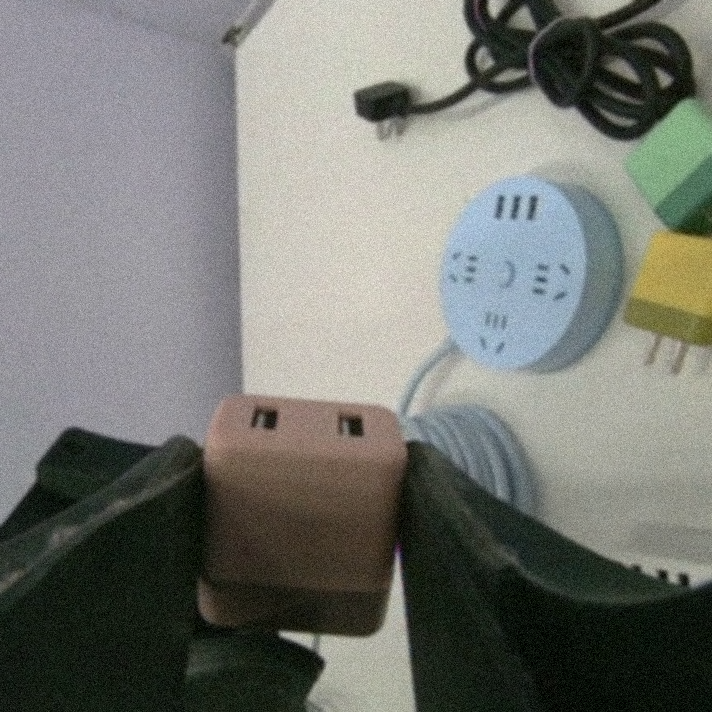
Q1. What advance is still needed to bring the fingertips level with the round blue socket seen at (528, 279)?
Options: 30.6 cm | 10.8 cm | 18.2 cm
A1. 18.2 cm

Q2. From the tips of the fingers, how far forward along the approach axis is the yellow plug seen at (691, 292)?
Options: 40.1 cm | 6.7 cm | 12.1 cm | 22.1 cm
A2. 12.1 cm

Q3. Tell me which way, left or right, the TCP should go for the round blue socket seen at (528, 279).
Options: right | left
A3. right

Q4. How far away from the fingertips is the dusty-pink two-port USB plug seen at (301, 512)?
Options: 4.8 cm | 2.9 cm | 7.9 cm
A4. 2.9 cm

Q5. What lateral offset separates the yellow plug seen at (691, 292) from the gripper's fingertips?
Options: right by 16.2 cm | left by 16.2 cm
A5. right by 16.2 cm

